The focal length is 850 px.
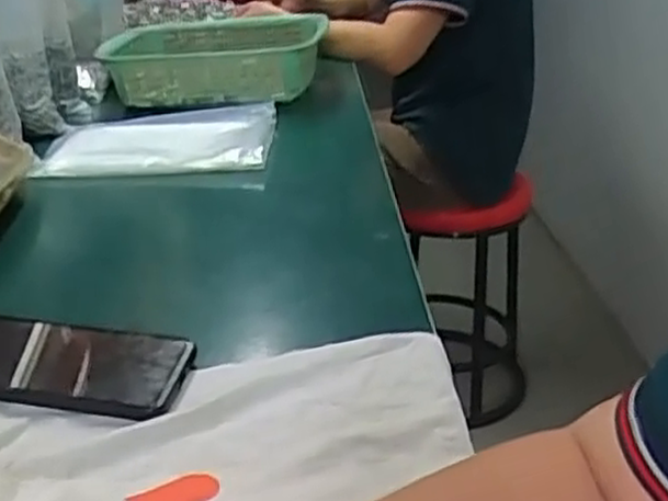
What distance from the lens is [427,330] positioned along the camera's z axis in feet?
1.880

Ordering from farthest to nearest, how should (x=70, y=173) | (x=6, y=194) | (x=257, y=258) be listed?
(x=70, y=173) → (x=6, y=194) → (x=257, y=258)

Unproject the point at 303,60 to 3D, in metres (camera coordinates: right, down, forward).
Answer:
(-0.039, -0.231, 1.052)

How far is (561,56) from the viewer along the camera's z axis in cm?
169.6

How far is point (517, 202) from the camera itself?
157.1 cm

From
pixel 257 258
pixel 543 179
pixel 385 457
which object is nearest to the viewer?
pixel 385 457

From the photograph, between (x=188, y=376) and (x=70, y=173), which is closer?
(x=188, y=376)

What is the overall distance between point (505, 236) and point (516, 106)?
26.6 cm

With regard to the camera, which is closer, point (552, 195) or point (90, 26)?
point (90, 26)

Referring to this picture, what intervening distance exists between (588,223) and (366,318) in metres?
1.299

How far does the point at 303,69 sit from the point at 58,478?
0.721m

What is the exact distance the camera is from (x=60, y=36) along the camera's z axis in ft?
3.754

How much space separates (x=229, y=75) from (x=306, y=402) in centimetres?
68.6

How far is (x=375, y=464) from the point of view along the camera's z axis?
17.74 inches

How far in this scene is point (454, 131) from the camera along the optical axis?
4.976 ft

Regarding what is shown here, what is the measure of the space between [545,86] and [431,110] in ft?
0.847

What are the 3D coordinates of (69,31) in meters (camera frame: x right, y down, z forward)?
(-0.363, -0.300, 1.159)

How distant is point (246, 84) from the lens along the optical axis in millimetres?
1109

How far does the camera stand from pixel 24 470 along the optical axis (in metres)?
0.440

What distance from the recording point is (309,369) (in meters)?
0.535

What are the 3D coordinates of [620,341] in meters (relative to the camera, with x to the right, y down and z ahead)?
(0.614, 0.198, 1.856)

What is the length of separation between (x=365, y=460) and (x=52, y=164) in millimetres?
608

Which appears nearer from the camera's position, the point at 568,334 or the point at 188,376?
the point at 188,376
